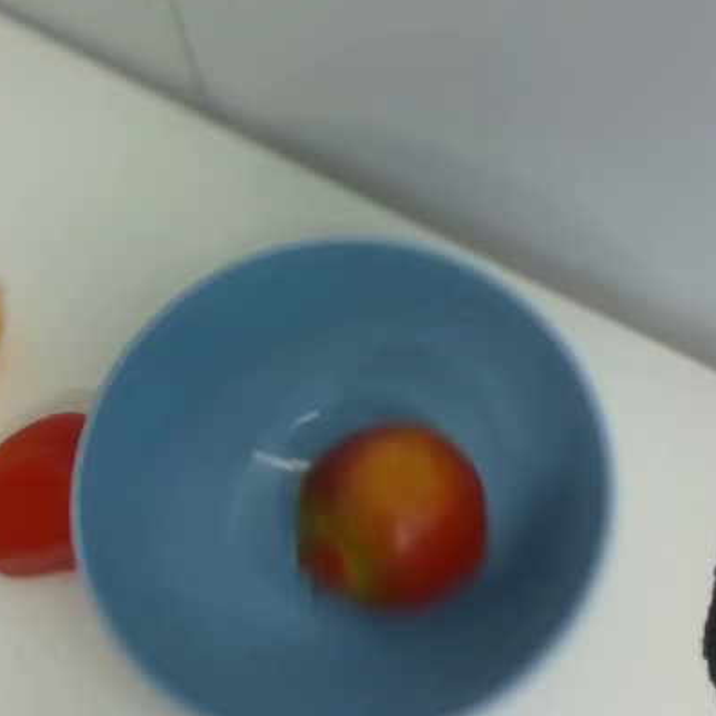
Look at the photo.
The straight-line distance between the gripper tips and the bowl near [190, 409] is 35.3 centimetres.
